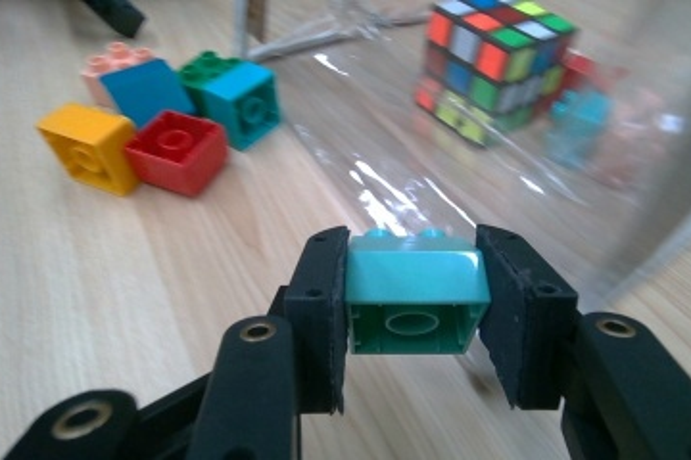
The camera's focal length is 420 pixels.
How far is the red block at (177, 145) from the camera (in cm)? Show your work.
Real size ≈ 3.6 cm
Opposite edges: (164, 186), (188, 115)
Apparent size = sqrt((188 - 164)^2 + (186 - 115)^2) = 75 px
Distance = focal length * real size / apparent size = 420 * 3.6 / 75 = 20.2 cm
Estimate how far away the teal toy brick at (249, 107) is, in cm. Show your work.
Real size ≈ 3.5 cm
Opposite edges: (224, 73), (266, 131)
Apparent size = sqrt((266 - 224)^2 + (131 - 73)^2) = 72 px
Distance = focal length * real size / apparent size = 420 * 3.5 / 72 = 20.4 cm
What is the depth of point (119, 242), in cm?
17.7
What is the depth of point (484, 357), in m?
0.156
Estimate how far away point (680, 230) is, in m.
0.198
